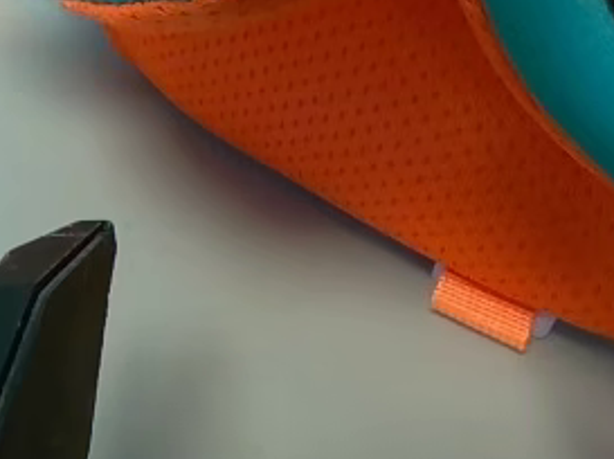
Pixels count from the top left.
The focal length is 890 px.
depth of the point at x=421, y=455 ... 15.7 cm.
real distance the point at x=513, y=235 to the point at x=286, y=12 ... 5.7 cm.
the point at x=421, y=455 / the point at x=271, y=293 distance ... 4.4 cm.
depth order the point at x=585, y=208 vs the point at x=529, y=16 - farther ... The point at x=585, y=208.
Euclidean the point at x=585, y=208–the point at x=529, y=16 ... 4.9 cm.
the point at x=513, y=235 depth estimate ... 15.9 cm.
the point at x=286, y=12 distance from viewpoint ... 13.7 cm.
